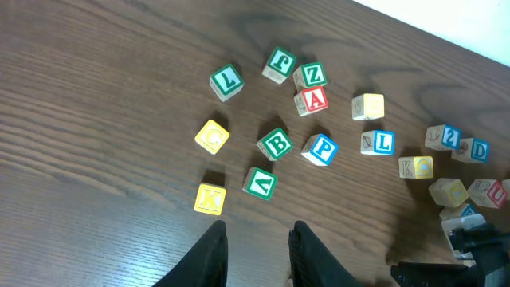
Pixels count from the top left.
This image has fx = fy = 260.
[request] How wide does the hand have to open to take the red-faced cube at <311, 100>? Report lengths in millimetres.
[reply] Looks like 38 mm.
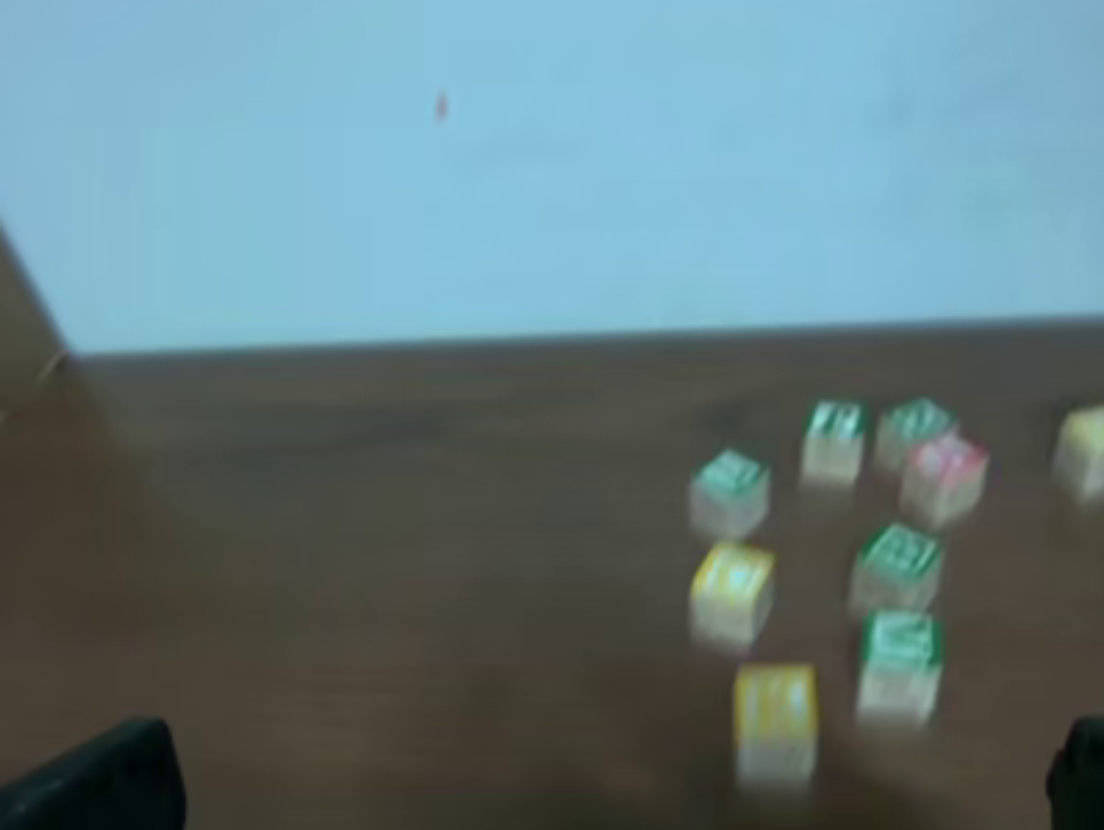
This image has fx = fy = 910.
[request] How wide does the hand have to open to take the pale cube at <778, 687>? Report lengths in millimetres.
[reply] Looks like 31 mm.
